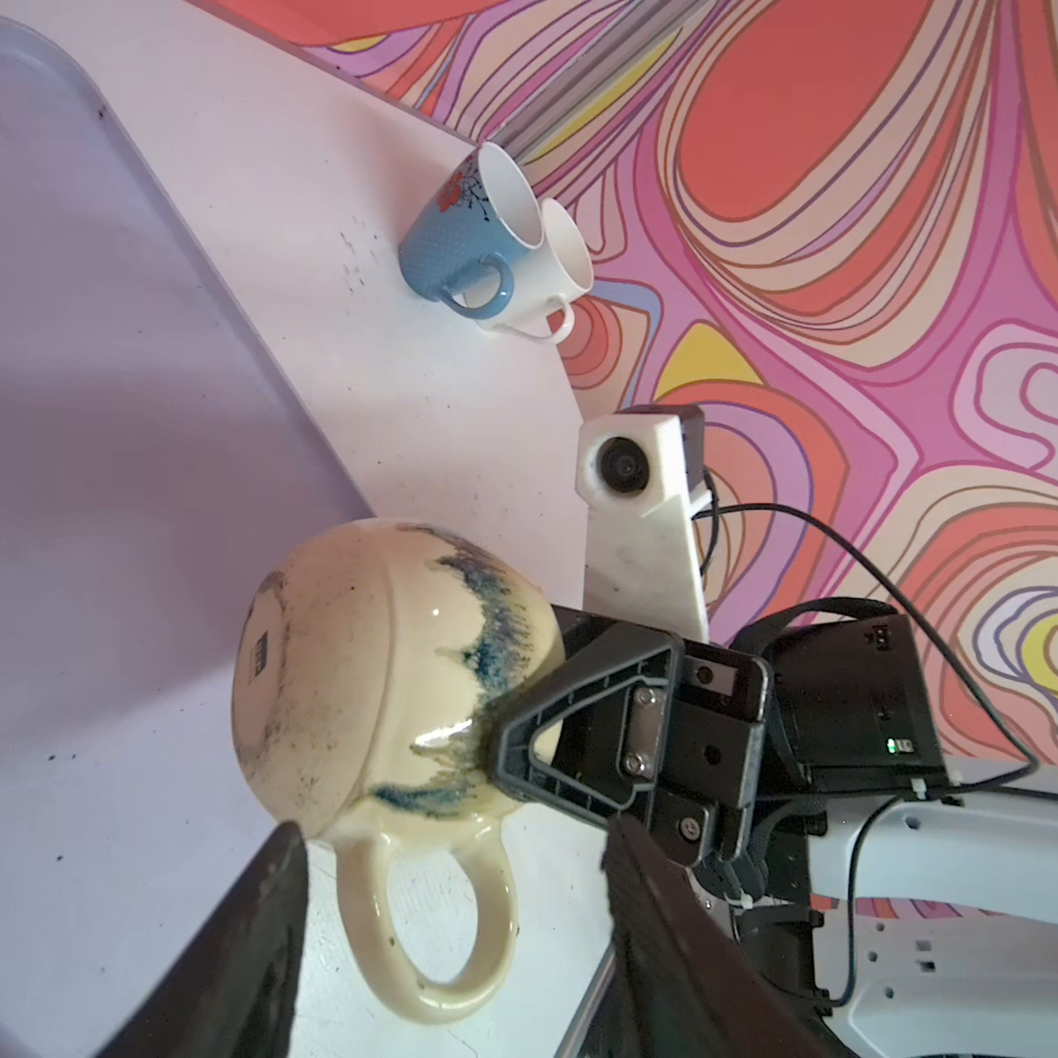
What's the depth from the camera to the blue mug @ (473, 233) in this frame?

0.445 m.

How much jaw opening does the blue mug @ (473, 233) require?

Just about 0.082 m.

